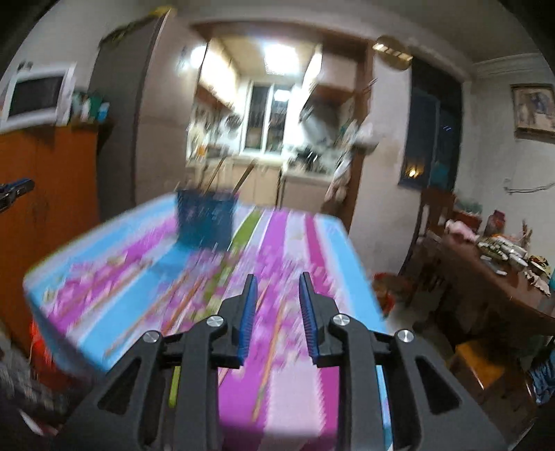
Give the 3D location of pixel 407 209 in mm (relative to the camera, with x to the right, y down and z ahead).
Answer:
(1133, -181, 1634)

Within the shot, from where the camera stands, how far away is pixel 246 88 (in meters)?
3.16

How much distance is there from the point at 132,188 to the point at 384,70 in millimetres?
1978

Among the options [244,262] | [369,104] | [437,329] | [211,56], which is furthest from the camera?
[211,56]

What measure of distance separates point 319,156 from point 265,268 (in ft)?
6.56

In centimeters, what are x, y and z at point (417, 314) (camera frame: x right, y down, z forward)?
(107.0, 66.0, 129.8)

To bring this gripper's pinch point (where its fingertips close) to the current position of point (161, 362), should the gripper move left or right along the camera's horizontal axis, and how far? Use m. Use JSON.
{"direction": "left", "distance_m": 0.043}

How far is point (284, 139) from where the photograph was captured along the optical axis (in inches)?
140.91

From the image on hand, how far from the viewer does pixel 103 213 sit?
3.181 ft

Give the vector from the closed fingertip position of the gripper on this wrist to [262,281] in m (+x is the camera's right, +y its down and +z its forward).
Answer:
(-0.034, 0.067, 0.288)

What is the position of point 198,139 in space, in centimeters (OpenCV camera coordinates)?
(-121.1, -135.1, 285.6)

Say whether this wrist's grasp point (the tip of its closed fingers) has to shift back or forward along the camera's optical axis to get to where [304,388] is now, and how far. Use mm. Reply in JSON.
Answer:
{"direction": "forward", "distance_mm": 79}

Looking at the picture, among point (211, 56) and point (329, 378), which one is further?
point (211, 56)

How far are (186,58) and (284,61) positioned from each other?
1.98 meters

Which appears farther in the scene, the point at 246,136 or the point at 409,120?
the point at 246,136

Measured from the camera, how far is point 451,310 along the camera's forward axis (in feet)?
3.59

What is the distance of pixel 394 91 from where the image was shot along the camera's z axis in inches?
50.17

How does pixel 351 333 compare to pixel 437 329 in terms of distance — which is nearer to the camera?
pixel 351 333

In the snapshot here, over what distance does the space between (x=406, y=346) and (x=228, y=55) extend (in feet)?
10.74

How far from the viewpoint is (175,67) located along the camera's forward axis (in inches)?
35.11

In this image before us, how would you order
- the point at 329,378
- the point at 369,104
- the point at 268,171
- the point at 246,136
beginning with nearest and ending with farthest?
the point at 329,378 → the point at 369,104 → the point at 268,171 → the point at 246,136

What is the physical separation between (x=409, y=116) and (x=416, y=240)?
1.12 m

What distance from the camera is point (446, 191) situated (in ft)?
5.52

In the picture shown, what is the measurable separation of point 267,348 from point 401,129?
180.9cm

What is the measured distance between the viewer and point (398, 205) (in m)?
1.62

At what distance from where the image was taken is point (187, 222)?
1.516 ft

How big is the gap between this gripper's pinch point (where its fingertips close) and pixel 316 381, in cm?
18.7
